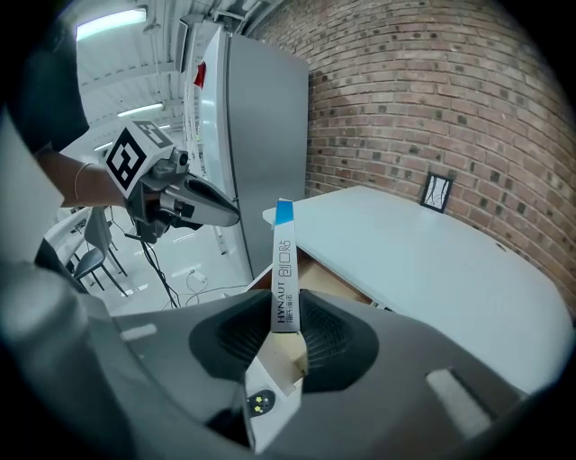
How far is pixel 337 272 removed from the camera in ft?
0.664

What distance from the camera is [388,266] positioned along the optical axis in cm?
19.1

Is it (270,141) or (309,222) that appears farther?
(270,141)

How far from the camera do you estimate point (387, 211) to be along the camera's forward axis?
1.280ft

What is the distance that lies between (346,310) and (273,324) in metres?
0.062

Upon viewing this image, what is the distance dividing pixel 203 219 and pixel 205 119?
75.5cm

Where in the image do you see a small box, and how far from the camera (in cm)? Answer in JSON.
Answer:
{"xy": [283, 261], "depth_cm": 12.1}

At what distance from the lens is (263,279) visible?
16.59 inches

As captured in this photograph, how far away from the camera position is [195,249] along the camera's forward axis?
4.361 feet

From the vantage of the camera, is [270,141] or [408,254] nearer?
[408,254]

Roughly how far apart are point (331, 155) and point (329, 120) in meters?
0.217

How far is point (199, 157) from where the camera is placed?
815mm

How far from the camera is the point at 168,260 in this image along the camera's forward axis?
45.79 inches

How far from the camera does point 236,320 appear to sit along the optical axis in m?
0.062

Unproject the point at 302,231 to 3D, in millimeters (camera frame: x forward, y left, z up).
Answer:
(289, -32, -13)

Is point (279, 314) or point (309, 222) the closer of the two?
point (279, 314)

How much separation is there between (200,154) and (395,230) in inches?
45.65

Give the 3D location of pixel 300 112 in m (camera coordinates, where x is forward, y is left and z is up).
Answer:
(0.664, -0.072, 0.666)
